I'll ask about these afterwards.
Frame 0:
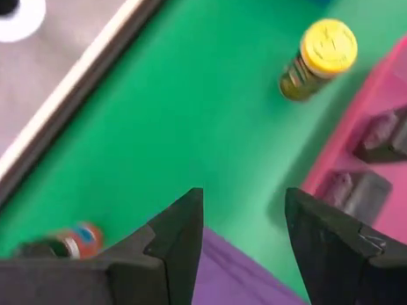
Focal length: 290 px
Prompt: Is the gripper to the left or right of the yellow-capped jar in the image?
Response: left

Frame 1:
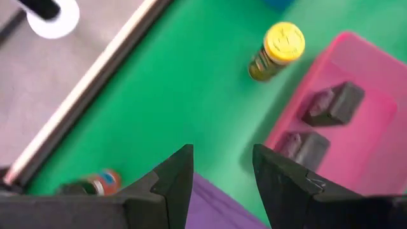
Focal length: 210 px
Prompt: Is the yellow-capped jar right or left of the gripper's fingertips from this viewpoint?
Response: right

